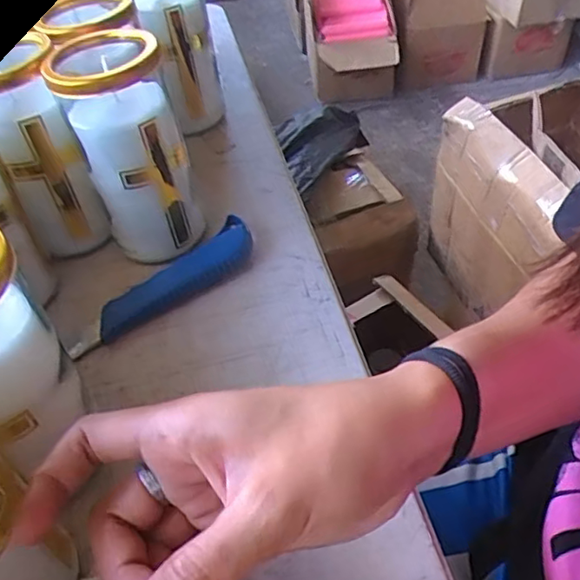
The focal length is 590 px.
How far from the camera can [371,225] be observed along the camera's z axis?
1090 millimetres

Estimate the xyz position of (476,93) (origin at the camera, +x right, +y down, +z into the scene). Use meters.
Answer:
(0.641, -0.677, 2.032)

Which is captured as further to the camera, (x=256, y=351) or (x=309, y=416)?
(x=256, y=351)

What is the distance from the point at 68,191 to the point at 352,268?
74.8 cm

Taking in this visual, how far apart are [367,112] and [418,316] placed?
111.0 cm

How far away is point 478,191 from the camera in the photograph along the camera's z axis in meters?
0.884

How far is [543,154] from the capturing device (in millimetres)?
810

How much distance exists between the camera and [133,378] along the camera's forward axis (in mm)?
357

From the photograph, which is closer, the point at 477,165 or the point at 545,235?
the point at 545,235

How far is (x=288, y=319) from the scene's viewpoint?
374 mm

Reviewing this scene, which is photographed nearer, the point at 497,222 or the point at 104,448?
the point at 104,448

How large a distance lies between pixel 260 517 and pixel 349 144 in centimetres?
112.4

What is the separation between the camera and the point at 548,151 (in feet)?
2.634

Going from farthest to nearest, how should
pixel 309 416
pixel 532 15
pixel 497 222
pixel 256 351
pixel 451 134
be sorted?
1. pixel 532 15
2. pixel 451 134
3. pixel 497 222
4. pixel 256 351
5. pixel 309 416

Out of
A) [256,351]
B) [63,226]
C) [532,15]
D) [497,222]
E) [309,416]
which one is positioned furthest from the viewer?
[532,15]

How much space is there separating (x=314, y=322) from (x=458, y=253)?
0.702 metres

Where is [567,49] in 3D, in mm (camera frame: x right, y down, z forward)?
(922, -798, 1962)

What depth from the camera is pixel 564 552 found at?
0.289 m

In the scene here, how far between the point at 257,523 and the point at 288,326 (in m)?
0.190

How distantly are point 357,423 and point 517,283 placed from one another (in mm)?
721

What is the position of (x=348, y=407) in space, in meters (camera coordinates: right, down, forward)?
(0.021, 0.042, 0.213)

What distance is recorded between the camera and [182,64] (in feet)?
1.593

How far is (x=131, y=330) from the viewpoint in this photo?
0.380 m
